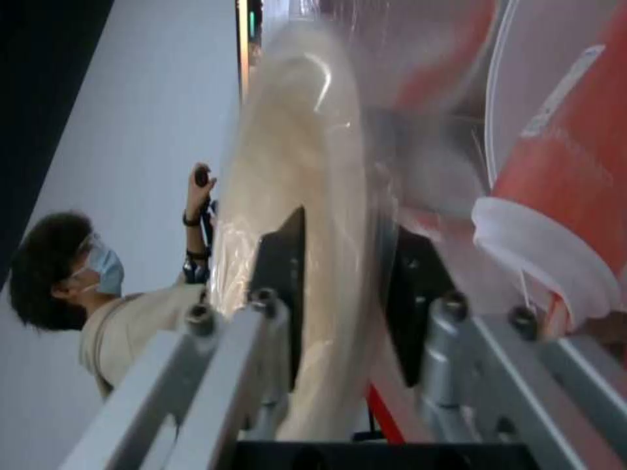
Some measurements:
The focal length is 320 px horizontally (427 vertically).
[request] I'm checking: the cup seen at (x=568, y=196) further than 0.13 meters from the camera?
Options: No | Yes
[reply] Yes
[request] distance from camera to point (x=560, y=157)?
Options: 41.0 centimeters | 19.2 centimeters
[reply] 19.2 centimeters
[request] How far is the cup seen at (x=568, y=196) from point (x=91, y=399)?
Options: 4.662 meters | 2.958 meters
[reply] 2.958 meters
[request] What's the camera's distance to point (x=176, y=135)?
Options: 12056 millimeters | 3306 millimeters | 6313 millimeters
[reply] 3306 millimeters
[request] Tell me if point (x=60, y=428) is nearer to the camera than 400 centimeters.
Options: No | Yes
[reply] Yes
